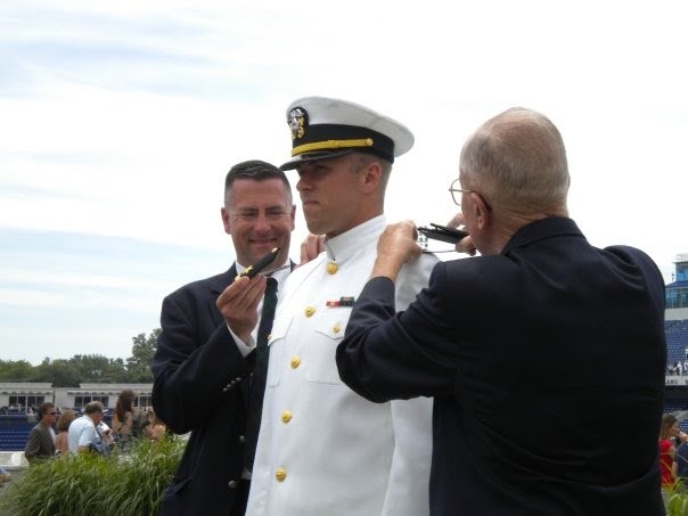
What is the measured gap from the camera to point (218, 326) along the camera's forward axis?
3900 millimetres

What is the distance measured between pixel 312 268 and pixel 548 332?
1324 mm

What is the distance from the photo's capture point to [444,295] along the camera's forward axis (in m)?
2.36

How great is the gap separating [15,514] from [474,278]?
6.31 metres

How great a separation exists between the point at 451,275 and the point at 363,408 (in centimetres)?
74

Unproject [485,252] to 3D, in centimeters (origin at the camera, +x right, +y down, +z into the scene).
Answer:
(34, -1, 255)

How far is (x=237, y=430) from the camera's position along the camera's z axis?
12.1ft

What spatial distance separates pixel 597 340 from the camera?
2.29 metres

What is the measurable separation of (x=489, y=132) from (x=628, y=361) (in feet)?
1.98

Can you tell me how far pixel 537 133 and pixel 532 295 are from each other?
0.38 m

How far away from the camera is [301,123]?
3.32 meters

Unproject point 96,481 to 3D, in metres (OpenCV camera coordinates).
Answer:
(-1.77, 1.60, 7.61)

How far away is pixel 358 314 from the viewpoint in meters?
2.61

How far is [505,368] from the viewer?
2.31m

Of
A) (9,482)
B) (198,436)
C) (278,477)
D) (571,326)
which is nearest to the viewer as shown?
(571,326)

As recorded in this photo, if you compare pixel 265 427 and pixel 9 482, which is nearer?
pixel 265 427

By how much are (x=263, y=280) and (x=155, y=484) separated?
4.15m

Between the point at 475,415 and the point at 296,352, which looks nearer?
the point at 475,415

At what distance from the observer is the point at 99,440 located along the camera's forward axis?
1187cm

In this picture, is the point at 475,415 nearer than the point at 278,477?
Yes

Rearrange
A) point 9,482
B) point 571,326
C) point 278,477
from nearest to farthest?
point 571,326, point 278,477, point 9,482

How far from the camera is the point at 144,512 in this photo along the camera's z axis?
281 inches

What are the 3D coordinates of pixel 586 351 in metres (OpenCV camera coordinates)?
(0.52, 0.20, 2.29)
